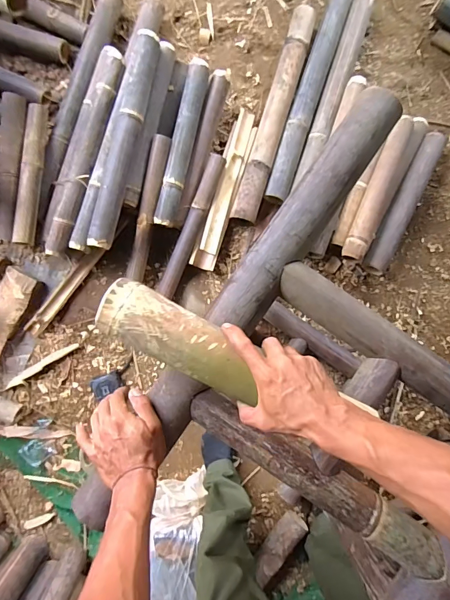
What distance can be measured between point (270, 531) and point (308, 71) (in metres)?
1.395

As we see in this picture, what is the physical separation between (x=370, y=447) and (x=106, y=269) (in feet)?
3.073

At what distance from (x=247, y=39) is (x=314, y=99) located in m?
0.315

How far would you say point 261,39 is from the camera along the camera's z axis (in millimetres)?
1169

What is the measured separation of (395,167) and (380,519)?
3.038ft

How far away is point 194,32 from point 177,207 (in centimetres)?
60.0

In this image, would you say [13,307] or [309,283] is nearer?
[309,283]

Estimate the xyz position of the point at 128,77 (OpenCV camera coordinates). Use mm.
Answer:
(-262, -605, 985)

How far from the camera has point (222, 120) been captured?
1.153 meters

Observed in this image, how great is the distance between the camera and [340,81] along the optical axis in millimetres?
1089

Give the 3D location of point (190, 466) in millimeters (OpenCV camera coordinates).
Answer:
(-101, 499, 1120)

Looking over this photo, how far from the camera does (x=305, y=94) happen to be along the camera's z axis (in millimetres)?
1092

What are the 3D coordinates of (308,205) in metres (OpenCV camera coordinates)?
(0.118, -0.134, 0.511)

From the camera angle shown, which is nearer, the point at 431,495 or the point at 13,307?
the point at 431,495

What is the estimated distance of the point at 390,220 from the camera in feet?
3.565

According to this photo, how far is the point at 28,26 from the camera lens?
108.7 cm

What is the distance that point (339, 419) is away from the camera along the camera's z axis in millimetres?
372

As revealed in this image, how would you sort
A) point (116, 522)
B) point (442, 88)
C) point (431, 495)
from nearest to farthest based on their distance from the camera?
point (431, 495), point (116, 522), point (442, 88)

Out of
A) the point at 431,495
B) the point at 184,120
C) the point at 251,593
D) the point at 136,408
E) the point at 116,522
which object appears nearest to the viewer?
the point at 431,495

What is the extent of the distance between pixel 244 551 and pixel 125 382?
55.3 cm

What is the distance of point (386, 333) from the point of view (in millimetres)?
510

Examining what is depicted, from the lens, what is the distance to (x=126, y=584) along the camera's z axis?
34.1 centimetres

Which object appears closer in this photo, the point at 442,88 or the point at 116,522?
the point at 116,522
